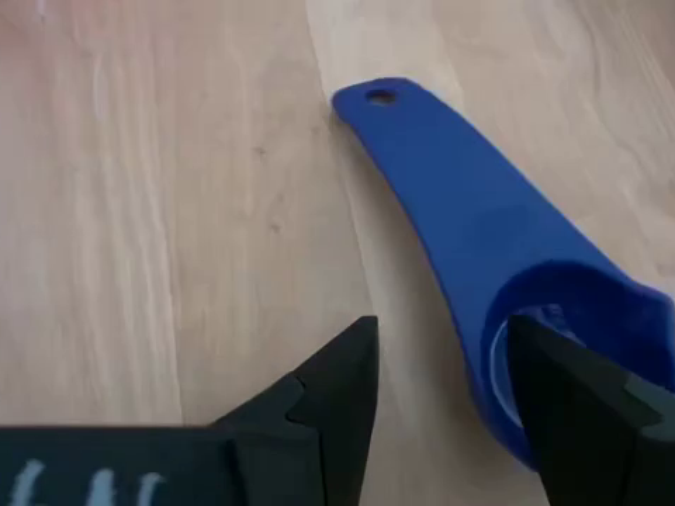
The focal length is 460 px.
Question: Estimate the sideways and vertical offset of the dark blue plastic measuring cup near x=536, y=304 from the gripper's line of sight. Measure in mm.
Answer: right by 25, then up by 3

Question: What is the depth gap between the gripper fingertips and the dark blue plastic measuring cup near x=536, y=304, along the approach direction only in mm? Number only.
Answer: 10

